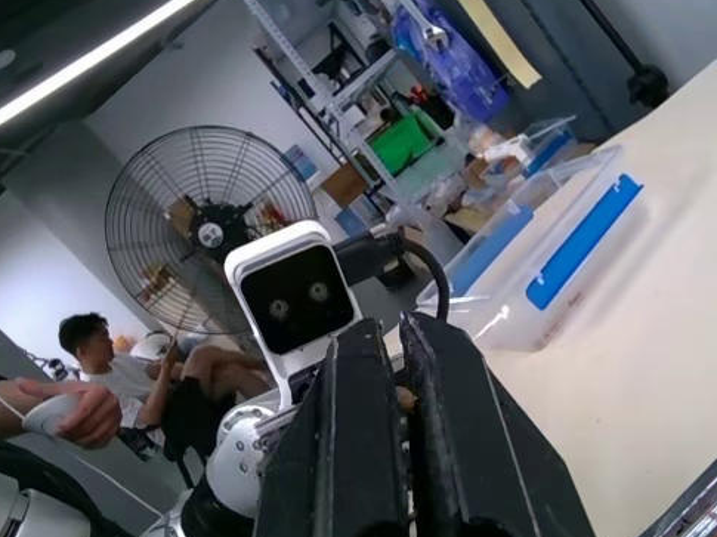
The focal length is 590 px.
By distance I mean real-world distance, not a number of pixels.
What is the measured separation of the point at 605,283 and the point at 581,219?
59 millimetres

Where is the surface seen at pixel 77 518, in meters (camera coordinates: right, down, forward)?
(-0.159, 0.141, 0.325)

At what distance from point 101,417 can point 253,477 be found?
0.665 metres

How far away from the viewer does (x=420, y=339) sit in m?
0.084

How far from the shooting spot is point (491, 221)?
622mm

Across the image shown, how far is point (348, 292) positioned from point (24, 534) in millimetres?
210

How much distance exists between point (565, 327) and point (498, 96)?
87.5 cm

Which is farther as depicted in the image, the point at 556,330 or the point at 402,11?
the point at 402,11

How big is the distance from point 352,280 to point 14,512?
0.215 m

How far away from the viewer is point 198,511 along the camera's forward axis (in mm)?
331

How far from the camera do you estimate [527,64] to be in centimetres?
107.1

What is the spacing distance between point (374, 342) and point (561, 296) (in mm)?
409

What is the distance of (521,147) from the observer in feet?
3.825

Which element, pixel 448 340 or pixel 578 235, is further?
pixel 578 235

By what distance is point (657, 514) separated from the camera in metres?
0.270

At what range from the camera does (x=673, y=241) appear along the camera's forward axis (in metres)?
0.468

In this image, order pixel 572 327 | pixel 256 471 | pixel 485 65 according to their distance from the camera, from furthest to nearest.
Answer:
pixel 485 65 → pixel 572 327 → pixel 256 471

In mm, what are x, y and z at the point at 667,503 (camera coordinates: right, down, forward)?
(147, 112, 271)

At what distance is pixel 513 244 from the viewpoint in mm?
630

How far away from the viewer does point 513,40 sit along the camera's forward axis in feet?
3.630

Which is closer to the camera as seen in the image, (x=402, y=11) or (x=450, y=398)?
(x=450, y=398)

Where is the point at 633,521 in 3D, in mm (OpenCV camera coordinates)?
(133, 123, 276)

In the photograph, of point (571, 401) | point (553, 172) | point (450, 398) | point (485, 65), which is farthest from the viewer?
point (485, 65)
